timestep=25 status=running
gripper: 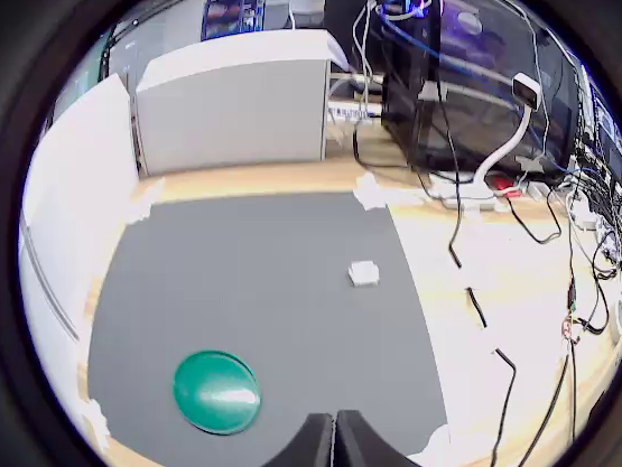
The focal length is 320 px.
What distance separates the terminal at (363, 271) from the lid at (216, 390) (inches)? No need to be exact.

8 inches.

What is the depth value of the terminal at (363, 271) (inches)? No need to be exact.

13 inches.

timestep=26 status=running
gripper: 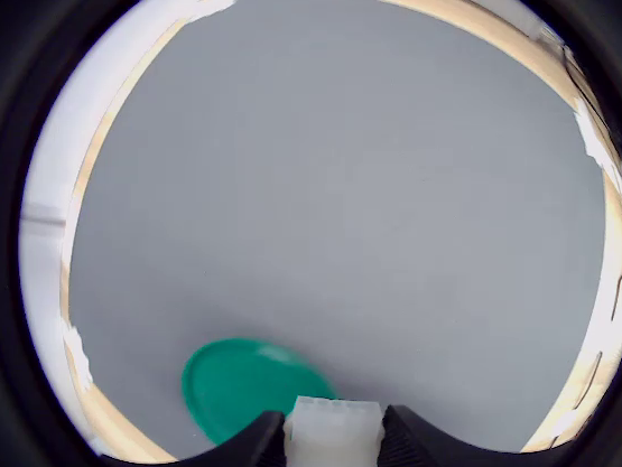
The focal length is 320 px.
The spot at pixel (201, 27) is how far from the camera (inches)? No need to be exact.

7 inches.

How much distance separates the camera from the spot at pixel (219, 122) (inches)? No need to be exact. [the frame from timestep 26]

6 inches.

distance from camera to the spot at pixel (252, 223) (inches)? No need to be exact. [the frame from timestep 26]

6 inches.

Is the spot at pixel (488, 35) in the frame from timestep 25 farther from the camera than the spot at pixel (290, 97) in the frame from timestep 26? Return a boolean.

True

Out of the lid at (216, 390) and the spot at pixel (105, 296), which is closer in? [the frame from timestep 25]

The lid at (216, 390).

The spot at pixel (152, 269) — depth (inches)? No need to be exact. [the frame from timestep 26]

6 inches.

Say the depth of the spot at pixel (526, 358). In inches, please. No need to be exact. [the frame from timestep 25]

9 inches.

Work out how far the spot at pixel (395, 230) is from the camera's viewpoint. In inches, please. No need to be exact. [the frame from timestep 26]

5 inches.

